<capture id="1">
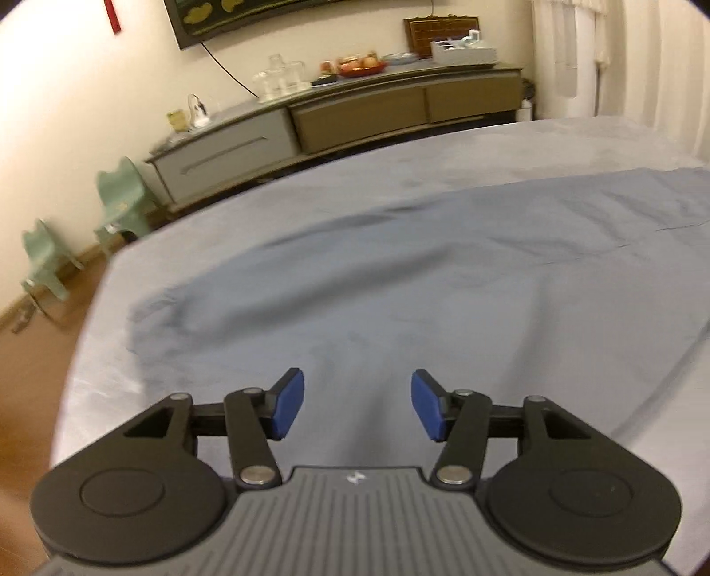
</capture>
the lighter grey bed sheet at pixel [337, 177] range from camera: 482 millimeters.
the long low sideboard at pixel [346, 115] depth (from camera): 1176 millimeters.
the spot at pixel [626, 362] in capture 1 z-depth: 203 millimeters.
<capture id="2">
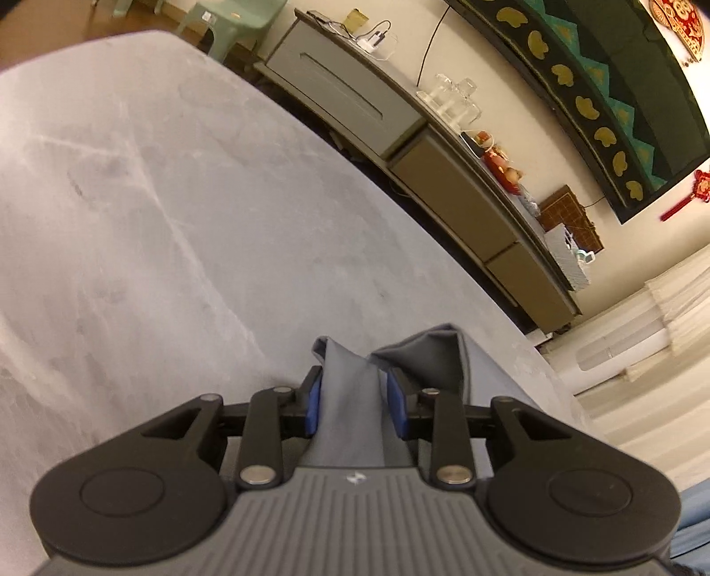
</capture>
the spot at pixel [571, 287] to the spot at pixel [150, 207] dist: 1565 millimeters.
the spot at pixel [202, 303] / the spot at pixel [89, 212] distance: 80 millimeters.
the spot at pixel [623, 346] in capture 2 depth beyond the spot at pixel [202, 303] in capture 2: 1225 millimeters.
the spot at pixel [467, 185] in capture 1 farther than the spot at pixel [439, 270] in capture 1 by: 90 millimeters.
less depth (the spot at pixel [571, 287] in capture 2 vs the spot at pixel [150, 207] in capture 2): The spot at pixel [150, 207] in capture 2.
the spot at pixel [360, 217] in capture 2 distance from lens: 278 millimeters.
